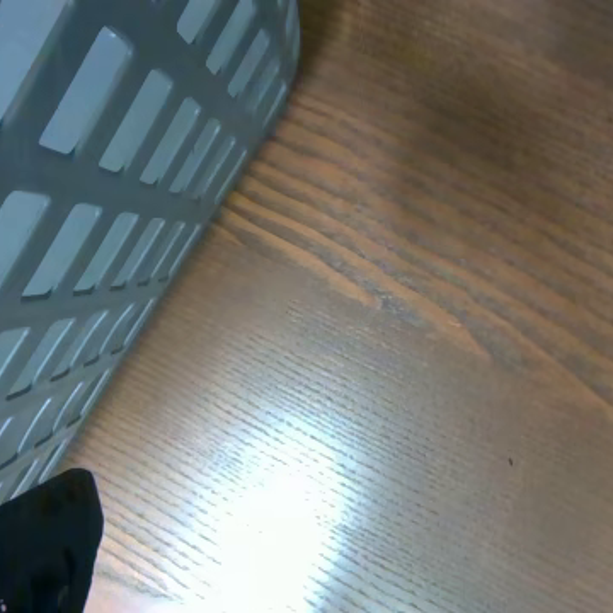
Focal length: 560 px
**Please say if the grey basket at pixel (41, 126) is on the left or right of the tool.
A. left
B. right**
A

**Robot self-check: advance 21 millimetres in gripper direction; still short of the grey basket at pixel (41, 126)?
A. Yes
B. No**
A

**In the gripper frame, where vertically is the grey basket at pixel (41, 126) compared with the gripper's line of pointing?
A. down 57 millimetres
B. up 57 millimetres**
B

